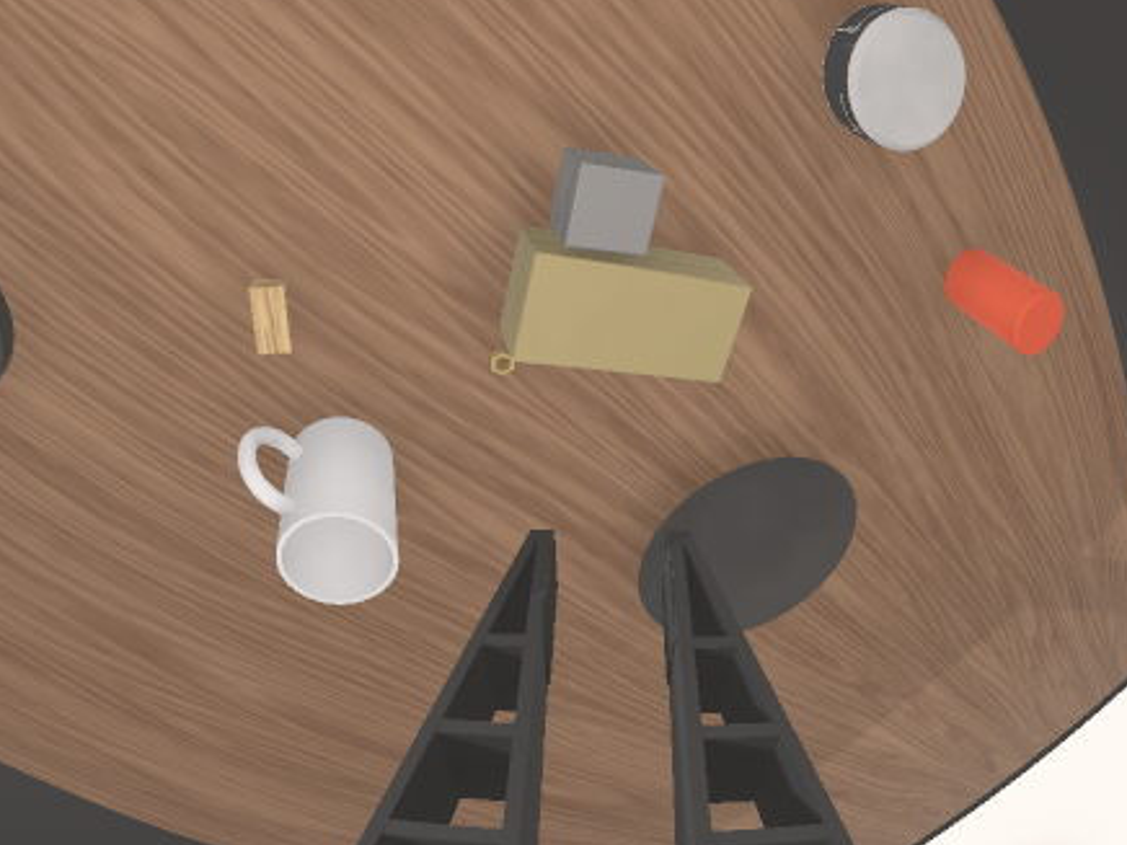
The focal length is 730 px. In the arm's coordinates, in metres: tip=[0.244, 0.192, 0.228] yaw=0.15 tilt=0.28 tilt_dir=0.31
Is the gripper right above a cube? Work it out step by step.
Cube: at (606, 202)
Spot straight below the gripper: (470, 195)
Error right in the picture ≈ 0.062 m
Error up in the picture ≈ 0.003 m
Picture right, in the arm's axes = (cos(yaw), sin(yaw)) = (cos(0.15), sin(0.15)) = (0.989, 0.149)
Picture up, in the arm's axes = (-sin(yaw), cos(yaw)) = (-0.149, 0.989)
Move = error right × picture right + error up × picture up = 0.062 × (0.989, 0.149) + 0.003 × (-0.149, 0.989) = (0.061, 0.012) m
Goal = tip + move = (0.244, 0.192) + (0.061, 0.012) = (0.305, 0.204) m
Length of the move = √(0.061² + 0.012²) = 0.062 m
Lined up (within 0.02 m)? 0.062 ≥ 0.02, so no
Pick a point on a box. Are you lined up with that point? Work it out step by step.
Box: at (621, 308)
Spot straight below the gripper: (470, 195)
Error right in the picture ≈ 0.070 m
Error up in the picture ≈ -0.054 m
Picture right, in the arm's axes = (cos(yaw), sin(yaw)) = (cos(0.15), sin(0.15)) = (0.989, 0.149)
Picture up, in the arm's axes = (-sin(yaw), cos(yaw)) = (-0.149, 0.989)
Move = error right × picture right + error up × picture up = 0.070 × (0.989, 0.149) + (-0.054) × (-0.149, 0.989) = (0.077, -0.043) m
Goal = tip + move = (0.244, 0.192) + (0.077, -0.043) = (0.321, 0.149) m
Length of the move = √(0.077² + (-0.043)²) = 0.088 m
Lined up (within 0.02 m)? 0.088 ≥ 0.02, so no
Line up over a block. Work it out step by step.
Block: at (272, 316)
Spot straight below the gripper: (470, 195)
Error right in the picture ≈ -0.111 m
Error up in the picture ≈ -0.048 m
Picture right, in the arm's axes = (cos(yaw), sin(yaw)) = (cos(0.15), sin(0.15)) = (0.989, 0.149)
Picture up, in the arm's axes = (-sin(yaw), cos(yaw)) = (-0.149, 0.989)
Move = error right × picture right + error up × picture up = -0.111 × (0.989, 0.149) + (-0.048) × (-0.149, 0.989) = (-0.103, -0.064) m
Goal = tip + move = (0.244, 0.192) + (-0.103, -0.064) = (0.141, 0.128) m
Length of the move = √((-0.103)² + (-0.064)²) = 0.121 m
Lined up before moving (within 0.02 m)? 0.121 ≥ 0.02, so no
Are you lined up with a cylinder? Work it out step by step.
Cylinder: at (1004, 301)
Spot straight below the gripper: (470, 195)
Error right in the picture ≈ 0.325 m
Error up in the picture ≈ -0.061 m
Picture right, in the arm's axes = (cos(yaw), sin(yaw)) = (cos(0.15), sin(0.15)) = (0.989, 0.149)
Picture up, in the arm's axes = (-sin(yaw), cos(yaw)) = (-0.149, 0.989)
Move = error right × picture right + error up × picture up = 0.325 × (0.989, 0.149) + (-0.061) × (-0.149, 0.989) = (0.331, -0.012) m
Goal = tip + move = (0.244, 0.192) + (0.331, -0.012) = (0.575, 0.180) m
Length of the move = √(0.331² + (-0.012)²) = 0.331 m
Lined up (within 0.02 m)? 0.331 ≥ 0.02, so no
